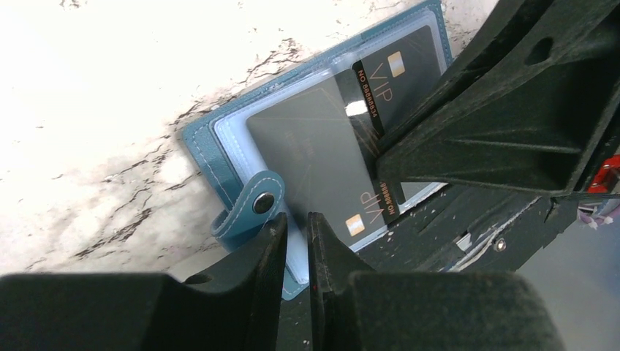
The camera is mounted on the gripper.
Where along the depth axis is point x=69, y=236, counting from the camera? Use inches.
Point x=69, y=236 sits about 5 in away.
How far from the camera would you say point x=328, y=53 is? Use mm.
149 mm or so.
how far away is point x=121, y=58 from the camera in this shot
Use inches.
4 in.
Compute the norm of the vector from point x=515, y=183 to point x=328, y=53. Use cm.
Looks like 10 cm.
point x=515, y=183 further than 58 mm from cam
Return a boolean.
True
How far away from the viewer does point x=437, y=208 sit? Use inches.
9 in from the camera.
